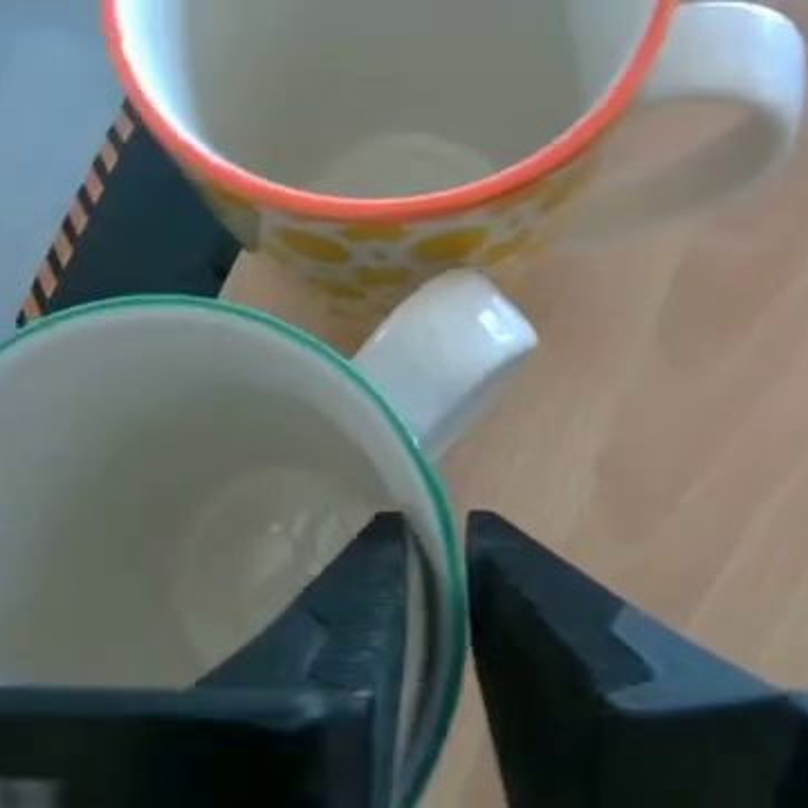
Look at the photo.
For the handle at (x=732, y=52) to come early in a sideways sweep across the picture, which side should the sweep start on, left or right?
Right
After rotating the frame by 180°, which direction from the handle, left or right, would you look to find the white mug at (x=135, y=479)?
Right
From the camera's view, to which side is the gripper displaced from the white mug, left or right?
Right
